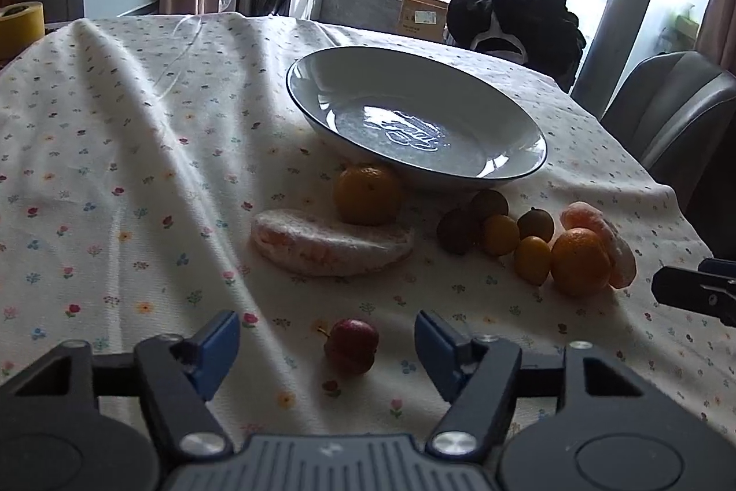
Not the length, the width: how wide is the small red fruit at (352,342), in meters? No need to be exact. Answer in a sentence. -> The physical width of the small red fruit at (352,342) comes out to 0.02 m.
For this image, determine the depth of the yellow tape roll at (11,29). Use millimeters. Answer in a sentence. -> In camera coordinates, the yellow tape roll at (11,29) has a depth of 351 mm.
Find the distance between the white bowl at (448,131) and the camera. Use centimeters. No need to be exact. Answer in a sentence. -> From the viewpoint of this photo, the white bowl at (448,131) is 35 cm away.
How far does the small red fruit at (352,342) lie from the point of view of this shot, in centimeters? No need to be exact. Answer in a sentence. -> The range from the camera to the small red fruit at (352,342) is 17 cm.
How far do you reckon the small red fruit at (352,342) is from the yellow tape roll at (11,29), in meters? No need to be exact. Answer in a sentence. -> The direct distance between the small red fruit at (352,342) and the yellow tape roll at (11,29) works out to 0.48 m.
